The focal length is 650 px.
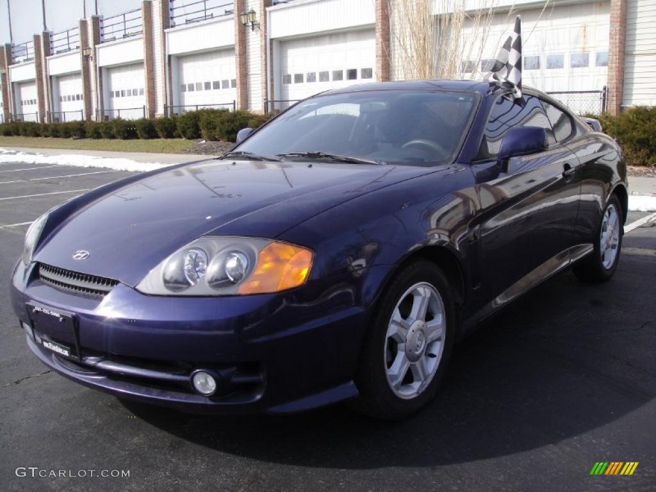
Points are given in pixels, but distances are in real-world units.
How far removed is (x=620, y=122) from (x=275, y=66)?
56.3 ft

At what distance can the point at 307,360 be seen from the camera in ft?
7.80

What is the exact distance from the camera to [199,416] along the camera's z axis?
9.63 ft

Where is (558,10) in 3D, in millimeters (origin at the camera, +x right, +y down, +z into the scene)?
(6737, -6868, 19062)

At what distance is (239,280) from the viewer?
2.35m

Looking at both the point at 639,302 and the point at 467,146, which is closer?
the point at 467,146

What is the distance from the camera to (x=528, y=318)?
4.27 m

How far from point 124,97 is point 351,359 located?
3861 centimetres

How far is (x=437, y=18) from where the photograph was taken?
47.3 ft

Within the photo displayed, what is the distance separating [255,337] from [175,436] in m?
0.80

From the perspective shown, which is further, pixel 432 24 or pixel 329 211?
pixel 432 24

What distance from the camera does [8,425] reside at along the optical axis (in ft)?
9.53

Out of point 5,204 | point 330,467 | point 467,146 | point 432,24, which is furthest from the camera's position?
point 432,24

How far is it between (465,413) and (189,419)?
123cm

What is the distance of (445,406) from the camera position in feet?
9.87

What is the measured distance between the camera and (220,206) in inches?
110

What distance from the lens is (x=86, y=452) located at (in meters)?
2.64

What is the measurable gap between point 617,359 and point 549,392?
67 centimetres

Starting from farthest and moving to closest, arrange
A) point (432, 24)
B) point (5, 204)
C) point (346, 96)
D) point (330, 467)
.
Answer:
point (432, 24)
point (5, 204)
point (346, 96)
point (330, 467)

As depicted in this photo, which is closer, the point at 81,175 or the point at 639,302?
the point at 639,302

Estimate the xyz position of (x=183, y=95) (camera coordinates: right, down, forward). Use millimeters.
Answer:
(-7226, -7547, 32688)

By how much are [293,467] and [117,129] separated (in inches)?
1145

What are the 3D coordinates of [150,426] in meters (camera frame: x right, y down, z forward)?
(-0.77, 0.79, 2.86)
